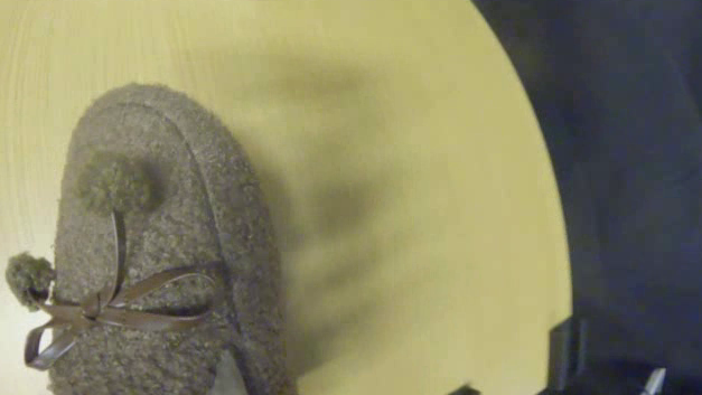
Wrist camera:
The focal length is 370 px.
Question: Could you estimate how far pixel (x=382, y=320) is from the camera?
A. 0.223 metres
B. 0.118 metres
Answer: A.

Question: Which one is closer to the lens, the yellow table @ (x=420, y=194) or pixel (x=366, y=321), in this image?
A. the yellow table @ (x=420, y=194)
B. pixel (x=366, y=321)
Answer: B.

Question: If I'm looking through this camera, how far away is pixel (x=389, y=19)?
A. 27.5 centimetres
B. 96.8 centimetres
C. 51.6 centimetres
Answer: A.

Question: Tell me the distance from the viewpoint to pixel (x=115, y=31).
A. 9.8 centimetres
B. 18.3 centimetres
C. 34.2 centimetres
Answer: B.

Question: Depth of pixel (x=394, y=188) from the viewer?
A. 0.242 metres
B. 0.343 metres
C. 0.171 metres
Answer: A.

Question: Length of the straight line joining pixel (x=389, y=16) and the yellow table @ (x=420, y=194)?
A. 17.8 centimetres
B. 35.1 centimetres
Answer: A.

